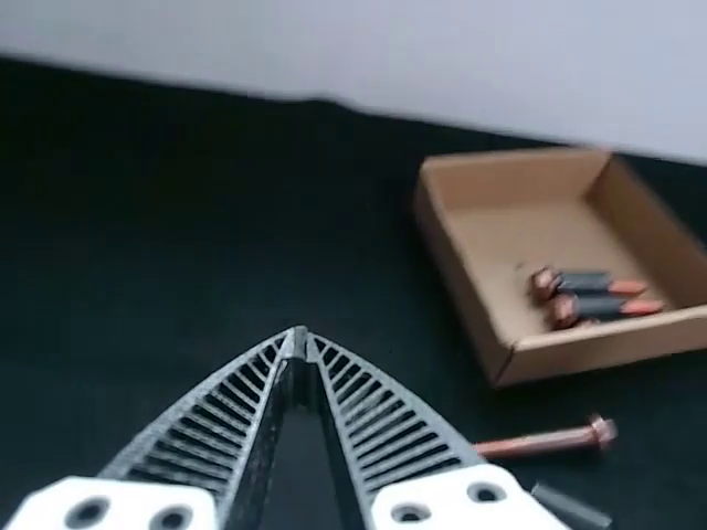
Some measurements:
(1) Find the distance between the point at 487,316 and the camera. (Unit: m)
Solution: ~0.341 m.
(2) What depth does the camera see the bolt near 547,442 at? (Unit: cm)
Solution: ~31.8 cm.
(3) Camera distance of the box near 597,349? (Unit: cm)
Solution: ~34.8 cm.
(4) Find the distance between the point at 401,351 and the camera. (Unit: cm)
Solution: ~35.3 cm.
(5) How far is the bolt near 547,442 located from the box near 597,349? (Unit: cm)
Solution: ~7.7 cm.
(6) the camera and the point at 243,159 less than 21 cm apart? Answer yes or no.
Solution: No.
